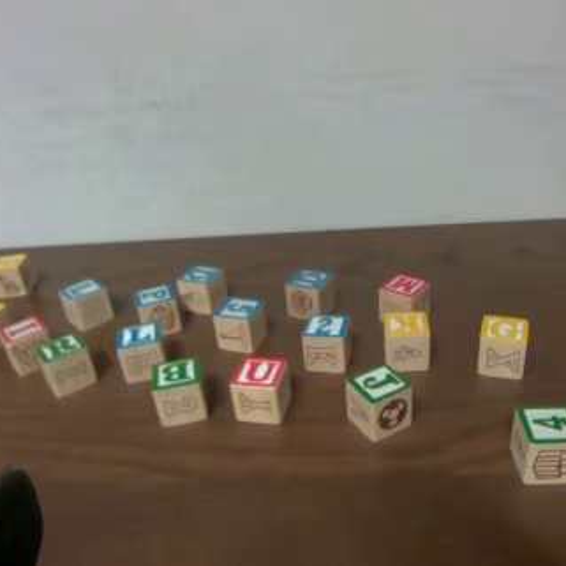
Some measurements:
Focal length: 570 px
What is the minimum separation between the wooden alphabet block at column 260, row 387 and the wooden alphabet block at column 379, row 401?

0.037m

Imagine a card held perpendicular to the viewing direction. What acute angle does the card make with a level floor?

62 degrees

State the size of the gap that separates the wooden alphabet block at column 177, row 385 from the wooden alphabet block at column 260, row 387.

0.018m

